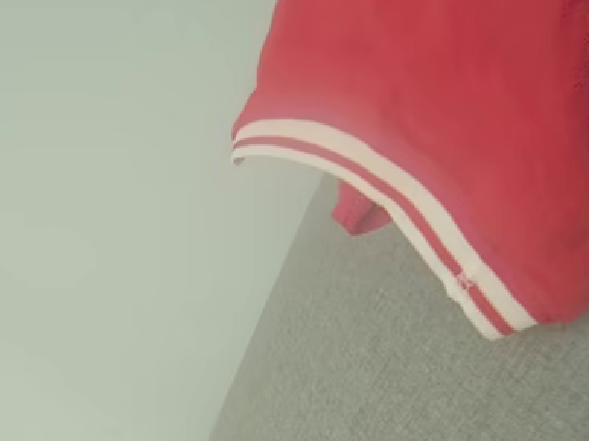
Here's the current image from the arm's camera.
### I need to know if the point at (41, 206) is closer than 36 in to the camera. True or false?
True

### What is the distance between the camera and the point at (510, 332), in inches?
8.8 in

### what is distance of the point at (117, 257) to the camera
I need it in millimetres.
663 mm

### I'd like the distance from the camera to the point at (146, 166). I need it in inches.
25.5 in

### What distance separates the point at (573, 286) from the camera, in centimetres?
20.7 cm

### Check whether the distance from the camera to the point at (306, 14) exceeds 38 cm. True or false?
False

